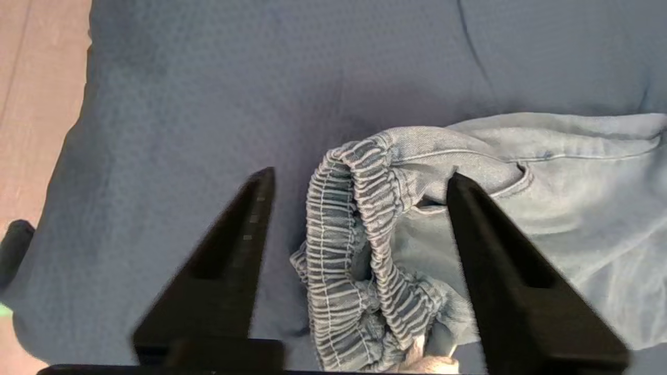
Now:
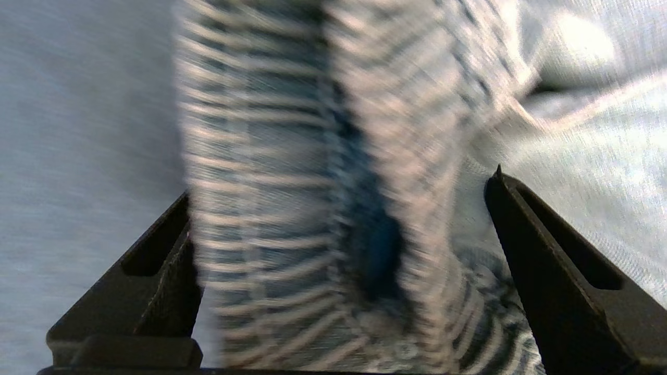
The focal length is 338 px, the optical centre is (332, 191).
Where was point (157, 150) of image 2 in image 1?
[282, 219]
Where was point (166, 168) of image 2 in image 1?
[284, 227]
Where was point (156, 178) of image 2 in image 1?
[279, 230]
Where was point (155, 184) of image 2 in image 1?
[279, 233]
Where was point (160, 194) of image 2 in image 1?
[280, 237]
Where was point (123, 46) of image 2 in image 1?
[279, 180]
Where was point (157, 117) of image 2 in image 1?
[285, 206]
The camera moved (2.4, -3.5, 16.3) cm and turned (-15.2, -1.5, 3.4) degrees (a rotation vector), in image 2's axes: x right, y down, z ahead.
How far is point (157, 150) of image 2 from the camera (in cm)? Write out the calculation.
In image 1: (282, 219)
Lens distortion: small
Corrected for the turn = (282, 219) rotated by (15.2, 1.5, -3.4) degrees = (290, 131)
Shift in x = 290 - 157 = 133 px
Pixels from centre = 290 - 332 = -42 px
Depth = (focal length * move right - pixels from centre * move ahead) / shift = (338 * 2.4 - (-42) * 16.3) / 133 = (811.2 - (-684.6)) / 133 = 1495.8 / 133 = 11.2 cm
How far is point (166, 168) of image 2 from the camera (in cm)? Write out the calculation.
In image 1: (284, 227)
Lens distortion: small
Corrected for the turn = (284, 227) rotated by (15.2, 1.5, -3.4) degrees = (292, 139)
Shift in x = 292 - 166 = 126 px
Pixels from centre = 292 - 332 = -40 px
Depth = (focal length * move right - pixels from centre * move ahead) / shift = (338 * 2.4 - (-40) * 16.3) / 126 = (811.2 - (-652)) / 126 = 1463.2 / 126 = 11.6 cm
